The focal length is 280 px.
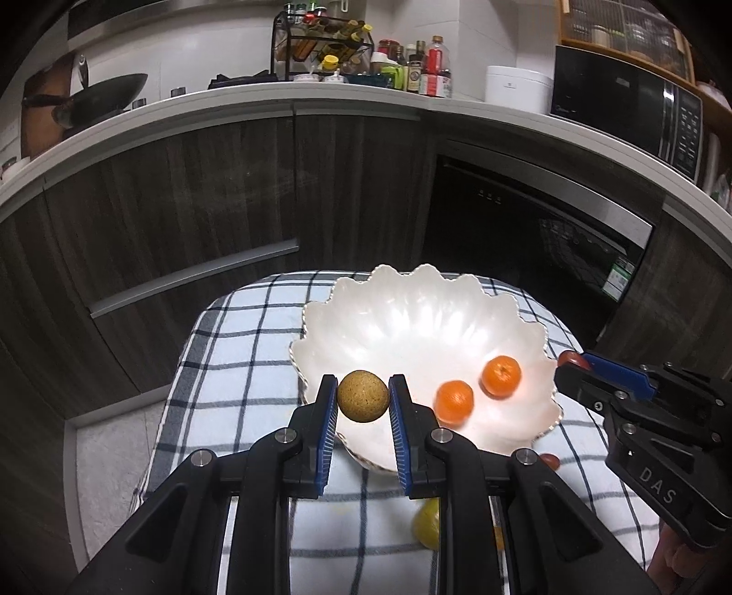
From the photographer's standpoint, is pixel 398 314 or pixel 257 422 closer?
pixel 257 422

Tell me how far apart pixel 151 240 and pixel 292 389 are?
483 millimetres

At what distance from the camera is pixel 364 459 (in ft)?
0.564

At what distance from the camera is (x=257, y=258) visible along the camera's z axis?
64.3cm

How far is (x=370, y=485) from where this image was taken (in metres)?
0.216

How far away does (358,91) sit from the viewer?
0.491 meters

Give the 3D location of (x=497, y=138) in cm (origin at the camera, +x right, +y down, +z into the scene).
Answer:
(31.5, -40.2, 50.7)

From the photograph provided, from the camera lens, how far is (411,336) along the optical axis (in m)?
0.359

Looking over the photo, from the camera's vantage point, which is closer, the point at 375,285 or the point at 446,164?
the point at 375,285

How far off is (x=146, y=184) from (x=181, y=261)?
0.201 metres

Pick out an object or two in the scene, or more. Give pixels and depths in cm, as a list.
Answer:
- yellow-green fruit [426,524]: 15.9 cm
- round tan speckled fruit [363,401]: 10.6 cm

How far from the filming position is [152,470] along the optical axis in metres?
0.183

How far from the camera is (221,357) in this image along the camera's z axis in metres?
0.309

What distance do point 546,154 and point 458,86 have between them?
0.481 meters

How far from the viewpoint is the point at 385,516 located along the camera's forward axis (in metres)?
0.193

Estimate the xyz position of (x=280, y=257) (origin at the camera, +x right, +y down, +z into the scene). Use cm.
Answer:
(-20.9, -13.8, 68.4)

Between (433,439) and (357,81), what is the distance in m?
0.865

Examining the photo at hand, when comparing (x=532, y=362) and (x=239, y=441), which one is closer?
(x=239, y=441)
